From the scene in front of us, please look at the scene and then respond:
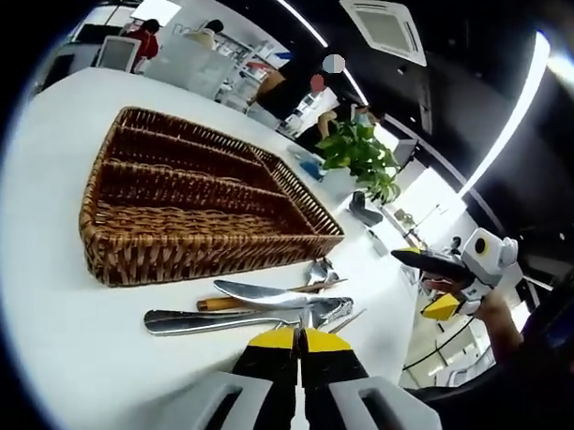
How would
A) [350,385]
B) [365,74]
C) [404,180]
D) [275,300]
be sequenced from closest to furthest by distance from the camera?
[350,385]
[275,300]
[365,74]
[404,180]

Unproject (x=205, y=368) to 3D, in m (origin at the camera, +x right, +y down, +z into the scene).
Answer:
(-0.060, 0.106, 0.100)

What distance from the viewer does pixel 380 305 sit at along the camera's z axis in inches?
12.93

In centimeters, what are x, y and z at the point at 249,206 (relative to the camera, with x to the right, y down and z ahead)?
(-5.0, -1.1, 26.1)

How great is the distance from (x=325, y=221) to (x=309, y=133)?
4.219ft

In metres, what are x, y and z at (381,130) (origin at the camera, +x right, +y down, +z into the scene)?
(2.457, -2.314, 4.532)

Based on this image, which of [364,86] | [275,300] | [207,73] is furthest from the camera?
[364,86]

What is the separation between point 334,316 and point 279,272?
3.53 inches

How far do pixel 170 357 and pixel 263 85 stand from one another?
1.497 metres

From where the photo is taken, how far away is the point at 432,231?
12.423ft

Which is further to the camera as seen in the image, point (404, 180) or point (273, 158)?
point (404, 180)

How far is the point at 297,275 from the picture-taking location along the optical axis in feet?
0.818

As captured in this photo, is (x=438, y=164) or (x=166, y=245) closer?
(x=166, y=245)

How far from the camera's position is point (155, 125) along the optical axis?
23.6cm

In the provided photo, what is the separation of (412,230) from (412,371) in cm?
220.1

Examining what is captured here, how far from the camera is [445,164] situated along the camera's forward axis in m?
3.507

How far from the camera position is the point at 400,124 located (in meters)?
4.106

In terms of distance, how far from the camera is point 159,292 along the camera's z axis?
4.83 inches

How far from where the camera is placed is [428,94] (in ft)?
7.431

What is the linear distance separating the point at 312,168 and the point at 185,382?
820mm

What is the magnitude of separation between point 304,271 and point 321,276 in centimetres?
2.5

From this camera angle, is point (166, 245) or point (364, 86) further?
point (364, 86)

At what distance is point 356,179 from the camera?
2.279ft
